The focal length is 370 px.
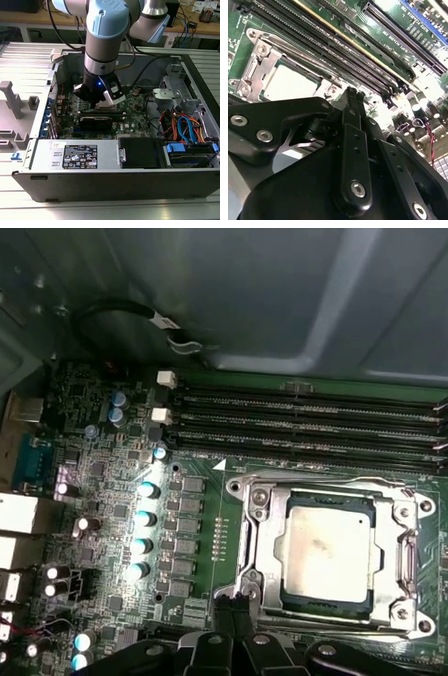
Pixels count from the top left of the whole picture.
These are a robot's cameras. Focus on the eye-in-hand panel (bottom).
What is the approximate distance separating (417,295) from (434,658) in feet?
0.52

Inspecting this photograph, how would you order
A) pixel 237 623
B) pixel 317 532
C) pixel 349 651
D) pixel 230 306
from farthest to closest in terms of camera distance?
pixel 317 532 > pixel 230 306 > pixel 237 623 > pixel 349 651

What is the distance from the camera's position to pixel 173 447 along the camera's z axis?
19.2 centimetres

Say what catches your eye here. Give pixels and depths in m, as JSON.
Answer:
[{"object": "cpu cover", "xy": [264, 537], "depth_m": 0.181}]

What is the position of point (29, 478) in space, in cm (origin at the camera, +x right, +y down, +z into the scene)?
(-10.3, 1.4, 18.9)

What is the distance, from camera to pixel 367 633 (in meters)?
0.17

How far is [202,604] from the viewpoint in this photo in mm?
181

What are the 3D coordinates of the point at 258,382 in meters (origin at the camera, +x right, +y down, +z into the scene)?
(0.019, -0.038, 0.203)

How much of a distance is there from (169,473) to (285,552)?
0.233 ft

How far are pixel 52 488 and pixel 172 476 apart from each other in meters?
0.07

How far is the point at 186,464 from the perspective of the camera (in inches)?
7.71

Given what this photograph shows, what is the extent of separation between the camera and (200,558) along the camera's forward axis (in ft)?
0.61

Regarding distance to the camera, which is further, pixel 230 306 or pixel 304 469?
pixel 304 469

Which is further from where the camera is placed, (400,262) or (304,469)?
(304,469)

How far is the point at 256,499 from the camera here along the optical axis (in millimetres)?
187

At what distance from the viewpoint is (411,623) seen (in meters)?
0.17

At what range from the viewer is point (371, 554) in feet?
0.58

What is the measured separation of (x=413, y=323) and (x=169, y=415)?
113 millimetres
